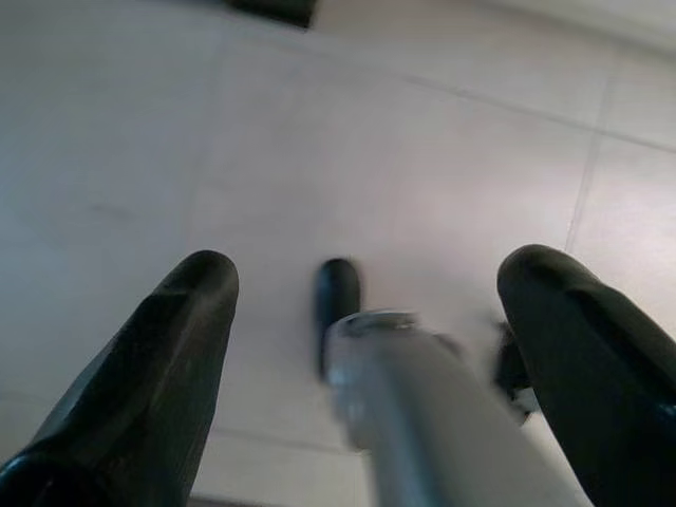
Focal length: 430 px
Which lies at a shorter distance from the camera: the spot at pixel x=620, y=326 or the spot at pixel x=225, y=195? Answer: the spot at pixel x=620, y=326
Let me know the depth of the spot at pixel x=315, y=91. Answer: 60.9 centimetres
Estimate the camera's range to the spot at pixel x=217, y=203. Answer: 60.9 centimetres
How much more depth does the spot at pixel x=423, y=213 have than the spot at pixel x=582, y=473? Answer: 55.3 centimetres
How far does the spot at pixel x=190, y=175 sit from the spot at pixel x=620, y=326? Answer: 60.6 centimetres
